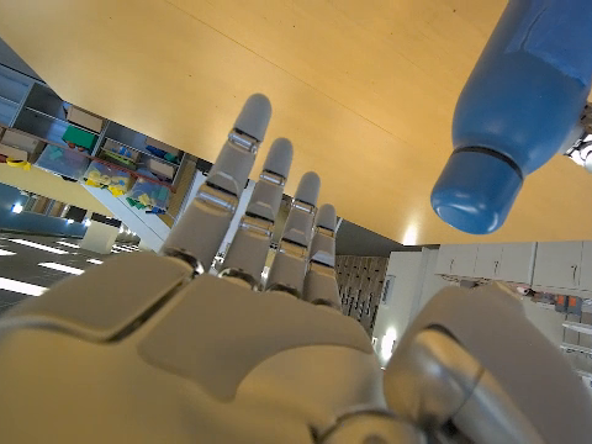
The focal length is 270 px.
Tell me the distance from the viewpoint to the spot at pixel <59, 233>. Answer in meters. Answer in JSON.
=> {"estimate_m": 5.414}
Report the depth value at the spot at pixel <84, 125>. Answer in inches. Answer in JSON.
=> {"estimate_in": 179.3}
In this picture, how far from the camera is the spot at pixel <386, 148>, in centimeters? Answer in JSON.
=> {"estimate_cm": 77.8}
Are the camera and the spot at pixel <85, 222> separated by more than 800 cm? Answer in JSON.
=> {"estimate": false}
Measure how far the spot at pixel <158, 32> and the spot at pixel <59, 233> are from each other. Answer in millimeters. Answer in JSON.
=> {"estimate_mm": 6114}
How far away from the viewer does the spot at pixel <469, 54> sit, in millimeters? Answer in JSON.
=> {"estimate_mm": 440}
